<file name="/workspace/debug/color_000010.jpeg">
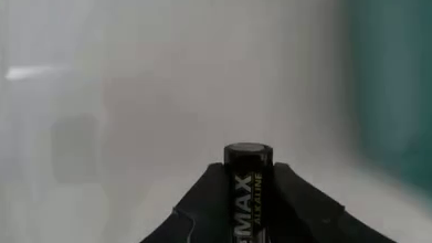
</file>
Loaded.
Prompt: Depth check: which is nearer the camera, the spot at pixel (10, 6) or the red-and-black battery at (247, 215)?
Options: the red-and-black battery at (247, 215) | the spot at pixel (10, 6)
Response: the red-and-black battery at (247, 215)

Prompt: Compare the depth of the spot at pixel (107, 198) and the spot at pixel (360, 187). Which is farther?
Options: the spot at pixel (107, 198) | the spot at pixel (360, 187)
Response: the spot at pixel (360, 187)

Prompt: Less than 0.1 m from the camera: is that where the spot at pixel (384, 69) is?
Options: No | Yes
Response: No

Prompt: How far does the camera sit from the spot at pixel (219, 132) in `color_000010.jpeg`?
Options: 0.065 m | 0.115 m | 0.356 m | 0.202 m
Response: 0.202 m

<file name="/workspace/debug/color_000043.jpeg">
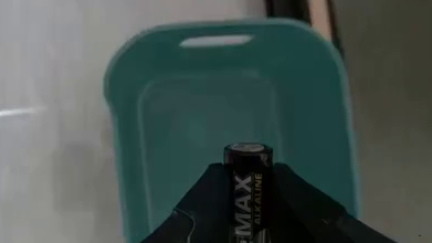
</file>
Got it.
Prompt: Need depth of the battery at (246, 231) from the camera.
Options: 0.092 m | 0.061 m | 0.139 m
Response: 0.092 m

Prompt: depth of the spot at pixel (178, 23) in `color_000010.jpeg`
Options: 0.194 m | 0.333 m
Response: 0.194 m

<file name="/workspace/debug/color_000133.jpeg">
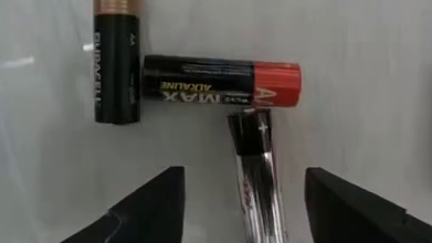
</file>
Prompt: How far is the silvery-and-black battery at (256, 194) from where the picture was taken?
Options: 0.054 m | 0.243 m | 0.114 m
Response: 0.114 m

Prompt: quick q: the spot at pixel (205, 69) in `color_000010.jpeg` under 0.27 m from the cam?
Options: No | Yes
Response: Yes

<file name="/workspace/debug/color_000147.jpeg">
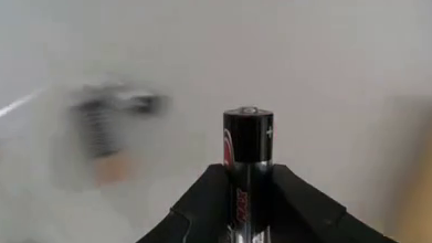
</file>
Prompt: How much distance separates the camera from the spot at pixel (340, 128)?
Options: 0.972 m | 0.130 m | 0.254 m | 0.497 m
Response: 0.254 m

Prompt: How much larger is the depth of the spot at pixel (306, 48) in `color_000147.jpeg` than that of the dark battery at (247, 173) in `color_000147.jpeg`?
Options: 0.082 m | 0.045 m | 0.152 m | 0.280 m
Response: 0.152 m

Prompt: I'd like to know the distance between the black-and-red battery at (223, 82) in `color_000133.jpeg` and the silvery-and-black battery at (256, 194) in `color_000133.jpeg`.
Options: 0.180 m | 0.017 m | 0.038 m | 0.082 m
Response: 0.038 m

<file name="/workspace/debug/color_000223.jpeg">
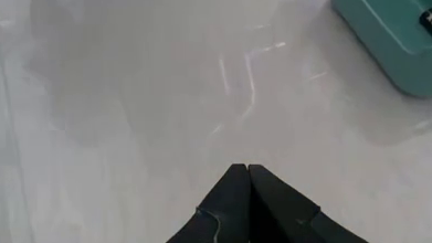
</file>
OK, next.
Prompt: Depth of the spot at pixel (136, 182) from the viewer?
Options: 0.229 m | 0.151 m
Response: 0.229 m

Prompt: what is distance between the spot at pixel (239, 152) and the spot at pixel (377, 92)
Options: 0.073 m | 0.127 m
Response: 0.127 m

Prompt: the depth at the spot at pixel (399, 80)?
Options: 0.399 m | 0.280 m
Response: 0.280 m

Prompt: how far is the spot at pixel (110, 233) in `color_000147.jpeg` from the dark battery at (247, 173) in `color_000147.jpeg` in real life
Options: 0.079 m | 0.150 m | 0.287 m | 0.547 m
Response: 0.150 m

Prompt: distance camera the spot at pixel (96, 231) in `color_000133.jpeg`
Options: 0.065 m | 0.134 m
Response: 0.065 m

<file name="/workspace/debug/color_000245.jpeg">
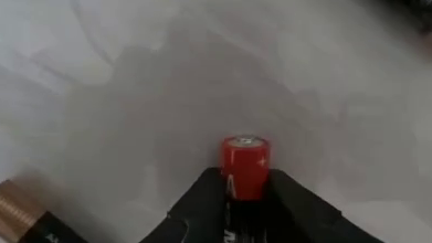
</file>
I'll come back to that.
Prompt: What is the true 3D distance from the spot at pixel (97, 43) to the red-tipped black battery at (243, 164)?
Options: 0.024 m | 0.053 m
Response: 0.053 m

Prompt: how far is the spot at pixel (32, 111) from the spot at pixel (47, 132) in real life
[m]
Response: 0.008 m.

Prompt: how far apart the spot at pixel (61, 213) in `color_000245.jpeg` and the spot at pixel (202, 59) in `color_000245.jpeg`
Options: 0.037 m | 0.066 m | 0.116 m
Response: 0.066 m

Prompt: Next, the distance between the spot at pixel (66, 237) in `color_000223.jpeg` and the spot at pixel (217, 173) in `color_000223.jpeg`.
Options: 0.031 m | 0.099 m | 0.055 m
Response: 0.099 m

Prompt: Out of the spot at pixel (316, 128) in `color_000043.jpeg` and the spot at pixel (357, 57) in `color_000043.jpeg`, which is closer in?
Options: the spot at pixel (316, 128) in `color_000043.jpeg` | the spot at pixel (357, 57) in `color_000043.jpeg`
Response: the spot at pixel (316, 128) in `color_000043.jpeg`

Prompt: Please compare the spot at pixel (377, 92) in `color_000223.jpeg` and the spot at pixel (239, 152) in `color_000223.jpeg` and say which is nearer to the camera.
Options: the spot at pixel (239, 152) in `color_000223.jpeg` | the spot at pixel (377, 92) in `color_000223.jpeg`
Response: the spot at pixel (239, 152) in `color_000223.jpeg`

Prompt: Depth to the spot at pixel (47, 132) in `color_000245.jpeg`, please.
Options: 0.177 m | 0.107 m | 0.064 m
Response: 0.107 m

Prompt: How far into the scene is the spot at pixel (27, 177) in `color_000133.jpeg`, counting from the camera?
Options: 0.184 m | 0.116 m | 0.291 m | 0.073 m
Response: 0.116 m

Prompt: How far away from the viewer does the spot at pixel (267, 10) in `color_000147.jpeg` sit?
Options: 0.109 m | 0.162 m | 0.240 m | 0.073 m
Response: 0.240 m

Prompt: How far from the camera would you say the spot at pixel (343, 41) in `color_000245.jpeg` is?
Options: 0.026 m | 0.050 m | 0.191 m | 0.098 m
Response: 0.098 m

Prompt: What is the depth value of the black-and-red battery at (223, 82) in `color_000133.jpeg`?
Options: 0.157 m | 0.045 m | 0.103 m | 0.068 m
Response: 0.103 m

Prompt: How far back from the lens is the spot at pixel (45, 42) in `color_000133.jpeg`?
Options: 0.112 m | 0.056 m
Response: 0.112 m

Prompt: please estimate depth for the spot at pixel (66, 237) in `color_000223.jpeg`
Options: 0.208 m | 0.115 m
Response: 0.208 m

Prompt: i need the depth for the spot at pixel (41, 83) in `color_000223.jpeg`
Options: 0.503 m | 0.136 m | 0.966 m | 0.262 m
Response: 0.262 m

